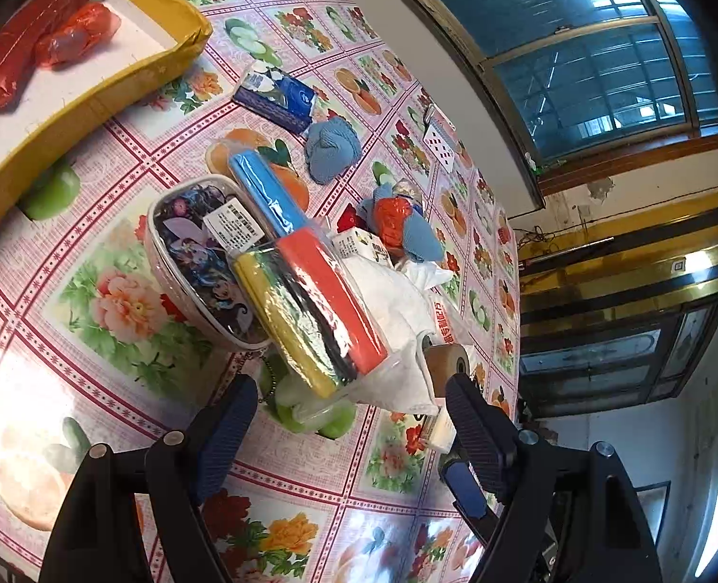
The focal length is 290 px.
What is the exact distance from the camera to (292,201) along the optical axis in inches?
6.59

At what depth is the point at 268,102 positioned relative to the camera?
0.192 meters

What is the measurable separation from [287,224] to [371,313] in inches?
2.73

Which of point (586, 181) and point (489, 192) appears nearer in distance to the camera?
point (489, 192)

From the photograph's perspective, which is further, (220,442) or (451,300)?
(451,300)

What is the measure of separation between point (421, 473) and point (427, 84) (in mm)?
1363

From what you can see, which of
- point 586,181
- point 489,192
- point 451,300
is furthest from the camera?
point 586,181

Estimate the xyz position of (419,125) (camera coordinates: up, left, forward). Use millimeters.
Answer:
(300, -111, 464)

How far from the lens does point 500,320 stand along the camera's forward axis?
1.708 ft

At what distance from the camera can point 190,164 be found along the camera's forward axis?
15.8 cm

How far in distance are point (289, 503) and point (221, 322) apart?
13.0 cm

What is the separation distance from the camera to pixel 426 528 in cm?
24.8

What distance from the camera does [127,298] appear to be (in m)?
0.118

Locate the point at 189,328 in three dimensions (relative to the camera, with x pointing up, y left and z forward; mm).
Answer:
(-20, 93, 142)

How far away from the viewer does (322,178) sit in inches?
9.21

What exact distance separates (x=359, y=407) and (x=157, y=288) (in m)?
0.172

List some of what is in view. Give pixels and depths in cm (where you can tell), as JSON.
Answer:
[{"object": "flowered tablecloth", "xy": [102, 291], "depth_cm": 10.8}, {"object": "blue knitted cloth", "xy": [331, 147], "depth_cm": 20.6}, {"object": "blue tissue pack", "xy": [274, 96], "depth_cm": 19.3}, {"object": "white cloth", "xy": [398, 310], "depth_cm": 18.5}, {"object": "cartoon-print pouch", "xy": [198, 252], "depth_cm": 12.8}, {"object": "yellow box", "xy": [102, 96]}]

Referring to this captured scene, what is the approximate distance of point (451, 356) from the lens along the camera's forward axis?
16.2cm
